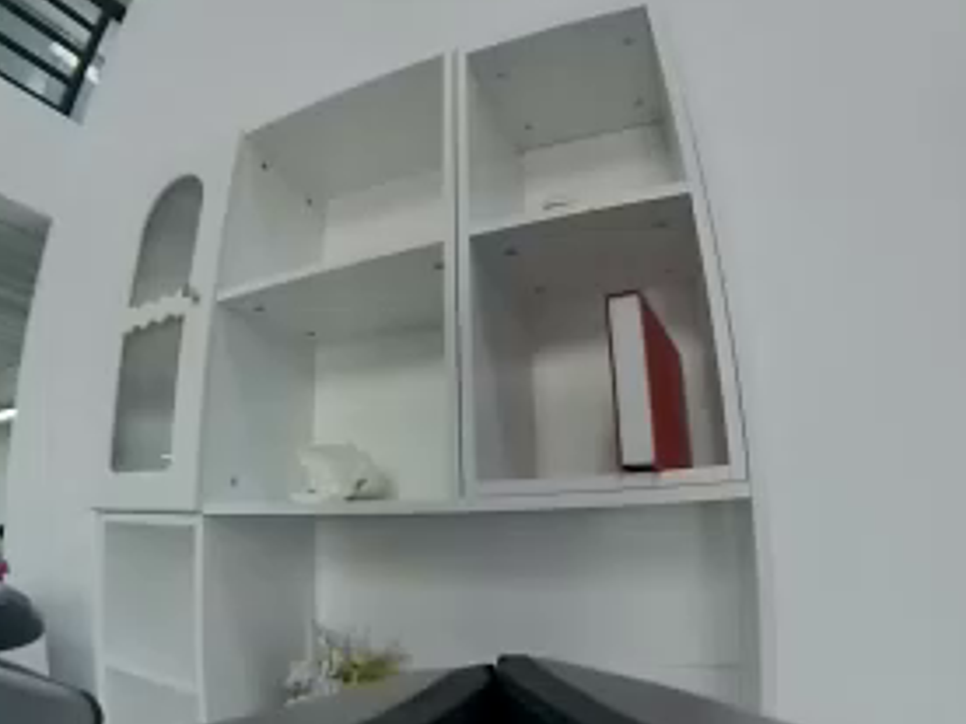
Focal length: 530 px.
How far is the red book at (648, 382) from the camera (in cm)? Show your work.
Real size ≈ 16.8 cm
Edge pixels: (640, 296), (657, 470)
Size in pixels = √((657 - 640)² + (470 - 296)²) = 175 px
Distance from the camera = focal length × real size / size in pixels = 530 × 16.8 / 175 = 50.9 cm
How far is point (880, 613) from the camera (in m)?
0.568
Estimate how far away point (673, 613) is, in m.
0.677
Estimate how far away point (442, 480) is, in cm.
81.8
